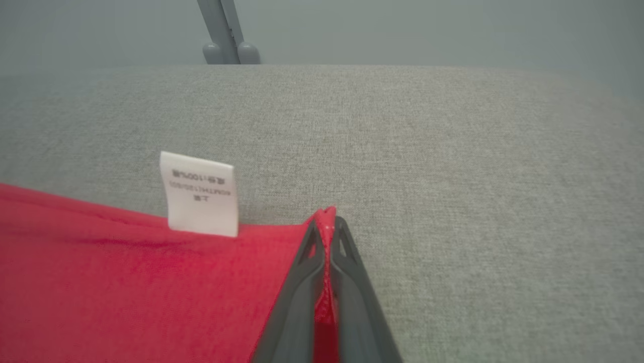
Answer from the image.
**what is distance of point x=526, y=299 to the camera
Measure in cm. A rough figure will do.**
9 centimetres

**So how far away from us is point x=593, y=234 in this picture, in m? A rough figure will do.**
0.11 metres

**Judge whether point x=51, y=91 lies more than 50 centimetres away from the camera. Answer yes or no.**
no

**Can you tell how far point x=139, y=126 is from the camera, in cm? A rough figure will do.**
15 centimetres

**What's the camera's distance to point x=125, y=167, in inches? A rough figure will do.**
5 inches

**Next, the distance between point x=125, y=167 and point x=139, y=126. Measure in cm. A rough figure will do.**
4 centimetres

